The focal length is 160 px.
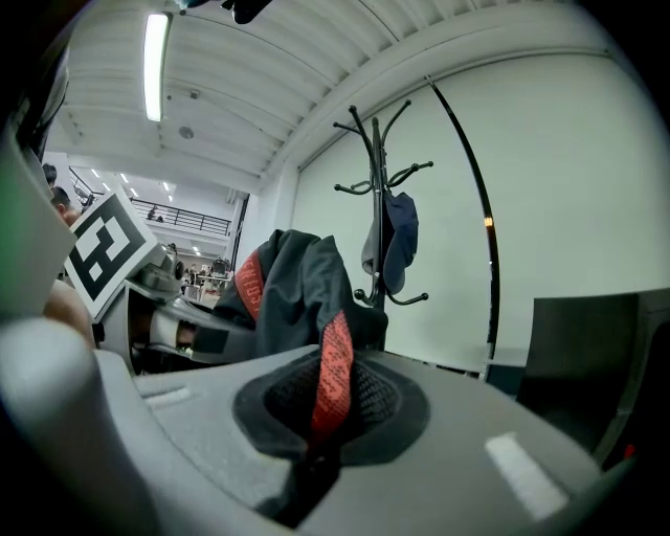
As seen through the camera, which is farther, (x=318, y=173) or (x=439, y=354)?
(x=318, y=173)

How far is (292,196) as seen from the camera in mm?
1808

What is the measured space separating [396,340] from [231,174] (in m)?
3.27

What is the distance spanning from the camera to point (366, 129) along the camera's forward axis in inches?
42.37

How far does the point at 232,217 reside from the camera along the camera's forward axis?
6.19 m

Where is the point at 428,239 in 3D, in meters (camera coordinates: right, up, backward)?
(0.428, 0.133, -0.668)

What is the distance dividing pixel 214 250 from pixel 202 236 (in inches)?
33.74

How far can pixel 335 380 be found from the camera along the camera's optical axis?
7.9 centimetres

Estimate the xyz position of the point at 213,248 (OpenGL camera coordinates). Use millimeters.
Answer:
(-5649, 874, -6133)

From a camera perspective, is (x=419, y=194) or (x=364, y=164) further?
(x=364, y=164)

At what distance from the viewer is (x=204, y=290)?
2266 mm

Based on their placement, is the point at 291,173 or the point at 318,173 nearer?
the point at 318,173

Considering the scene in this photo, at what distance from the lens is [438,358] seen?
551 mm

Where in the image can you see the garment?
[297, 289]

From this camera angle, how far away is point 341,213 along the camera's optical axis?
1.15m

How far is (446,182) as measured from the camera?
61.8 cm

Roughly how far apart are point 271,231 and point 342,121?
1.35 m

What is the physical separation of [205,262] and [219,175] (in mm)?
5693
